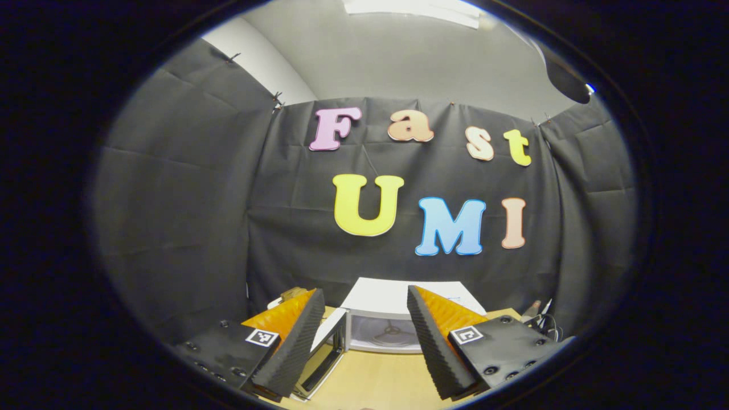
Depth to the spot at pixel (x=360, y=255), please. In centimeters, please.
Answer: 83.3 cm
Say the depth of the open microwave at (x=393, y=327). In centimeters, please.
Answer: 53.9 cm
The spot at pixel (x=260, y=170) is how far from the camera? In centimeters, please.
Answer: 96.0 cm
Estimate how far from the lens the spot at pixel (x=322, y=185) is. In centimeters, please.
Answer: 91.2 cm
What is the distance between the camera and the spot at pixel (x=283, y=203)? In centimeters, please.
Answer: 90.9 cm
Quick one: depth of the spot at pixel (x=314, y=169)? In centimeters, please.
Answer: 93.6 cm
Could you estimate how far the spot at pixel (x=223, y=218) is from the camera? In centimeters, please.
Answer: 72.4 cm
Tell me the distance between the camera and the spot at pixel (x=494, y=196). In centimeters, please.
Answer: 79.5 cm
